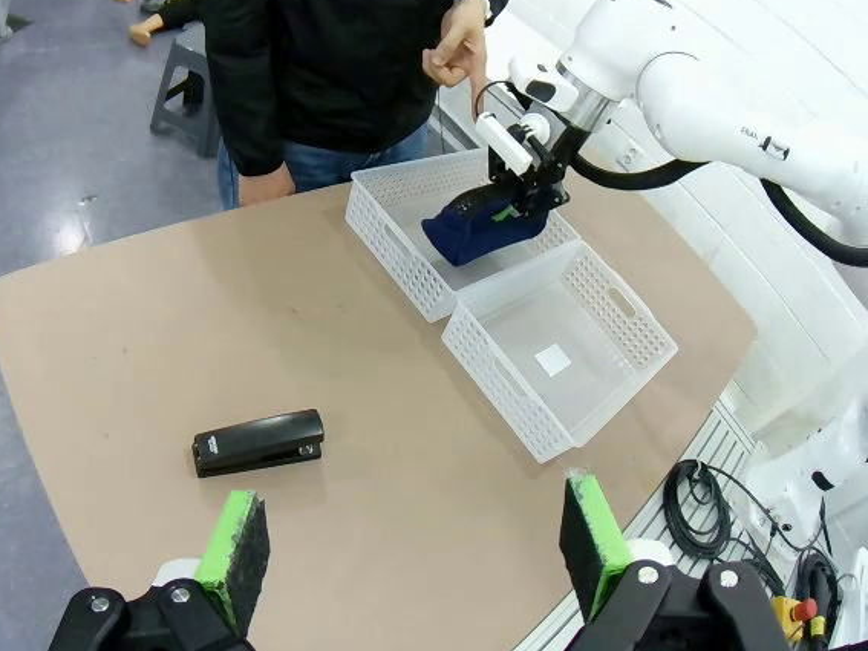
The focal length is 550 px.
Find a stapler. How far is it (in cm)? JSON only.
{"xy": [257, 440], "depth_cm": 46.5}
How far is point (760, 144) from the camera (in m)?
0.451
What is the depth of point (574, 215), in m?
0.956
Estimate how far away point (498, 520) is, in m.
0.551
